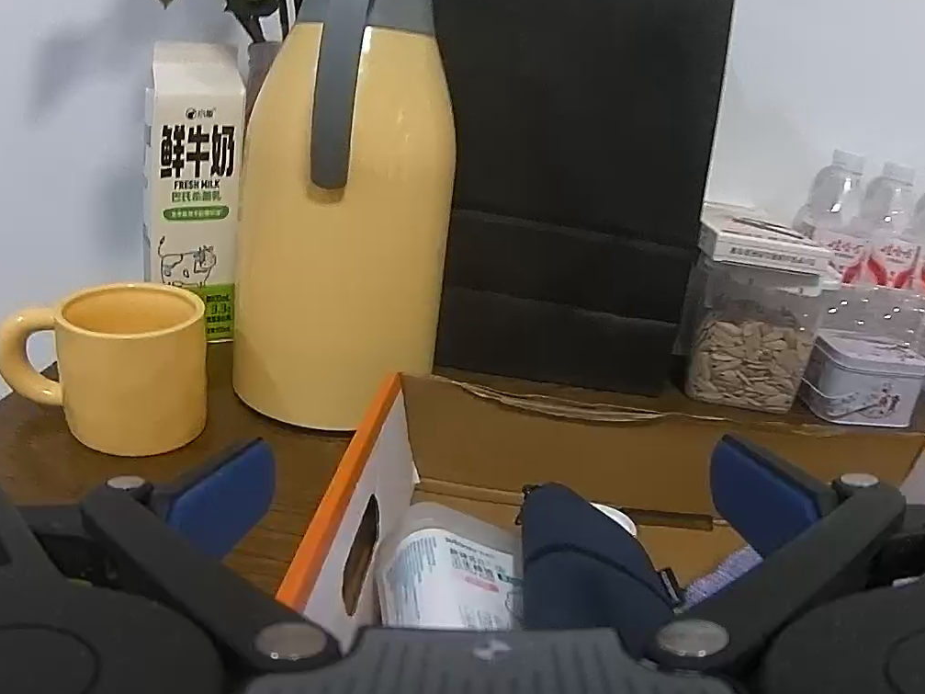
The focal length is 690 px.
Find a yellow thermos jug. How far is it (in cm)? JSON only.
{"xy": [347, 209], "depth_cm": 38.6}
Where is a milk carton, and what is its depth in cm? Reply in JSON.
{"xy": [192, 190], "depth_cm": 47.9}
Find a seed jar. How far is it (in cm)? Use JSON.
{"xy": [750, 343], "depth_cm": 53.0}
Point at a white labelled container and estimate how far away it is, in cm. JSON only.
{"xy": [447, 582], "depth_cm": 22.5}
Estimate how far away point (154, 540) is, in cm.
7.7
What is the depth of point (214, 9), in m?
0.611
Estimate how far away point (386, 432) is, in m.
0.321
